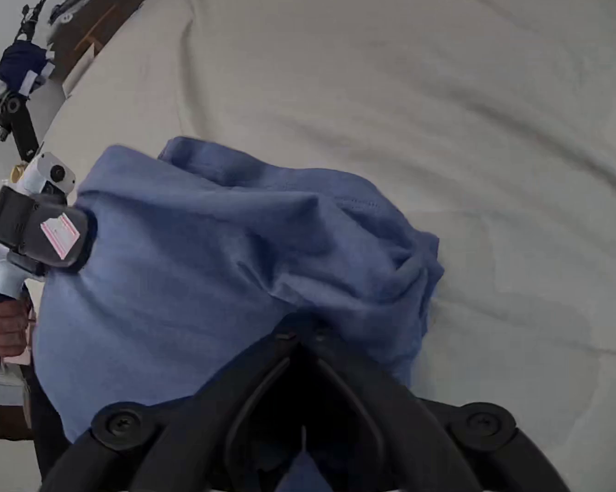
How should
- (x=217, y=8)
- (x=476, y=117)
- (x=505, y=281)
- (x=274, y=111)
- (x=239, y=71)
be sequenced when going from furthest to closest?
(x=217, y=8), (x=239, y=71), (x=274, y=111), (x=476, y=117), (x=505, y=281)

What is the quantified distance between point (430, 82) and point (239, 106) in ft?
0.485

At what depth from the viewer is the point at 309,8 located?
20.1cm

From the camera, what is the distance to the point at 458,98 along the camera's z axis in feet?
0.420

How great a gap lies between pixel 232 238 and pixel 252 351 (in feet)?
0.195

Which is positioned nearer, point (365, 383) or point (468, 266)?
point (365, 383)

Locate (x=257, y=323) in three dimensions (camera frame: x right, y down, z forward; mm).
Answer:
(-24, 38, 122)

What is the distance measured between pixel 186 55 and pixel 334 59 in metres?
0.233

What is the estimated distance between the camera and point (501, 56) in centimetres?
12.2

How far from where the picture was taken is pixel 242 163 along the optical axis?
0.487 feet

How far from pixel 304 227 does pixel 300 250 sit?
11mm

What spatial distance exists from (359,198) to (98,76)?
815 millimetres

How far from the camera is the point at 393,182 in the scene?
13.0 cm

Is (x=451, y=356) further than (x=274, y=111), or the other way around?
(x=274, y=111)

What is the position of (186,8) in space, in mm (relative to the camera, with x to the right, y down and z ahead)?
(-262, -495, 354)

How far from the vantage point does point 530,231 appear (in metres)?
0.100

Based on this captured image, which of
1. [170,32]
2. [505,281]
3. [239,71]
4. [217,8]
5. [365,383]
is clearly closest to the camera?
[365,383]

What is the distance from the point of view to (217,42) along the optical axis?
0.790ft

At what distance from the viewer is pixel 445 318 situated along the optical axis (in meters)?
0.106

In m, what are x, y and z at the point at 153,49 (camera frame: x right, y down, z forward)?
(-0.291, -0.353, 0.331)

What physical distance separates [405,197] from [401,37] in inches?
5.69

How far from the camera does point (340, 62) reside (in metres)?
0.165

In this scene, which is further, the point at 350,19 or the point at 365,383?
the point at 350,19
